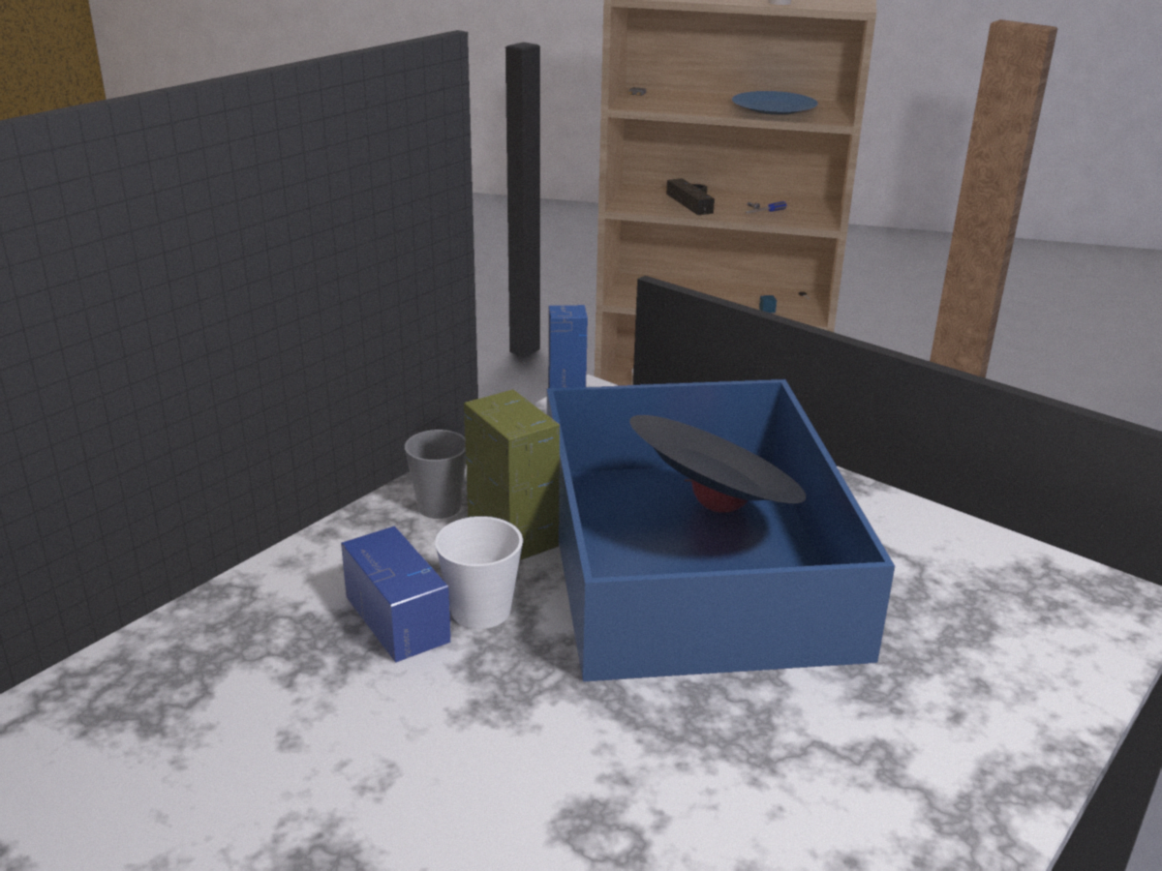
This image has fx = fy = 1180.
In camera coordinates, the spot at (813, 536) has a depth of 1.36 m.
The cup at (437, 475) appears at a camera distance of 1.37 m.
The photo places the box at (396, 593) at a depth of 1.16 m.
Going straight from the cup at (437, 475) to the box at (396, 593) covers 0.24 m.
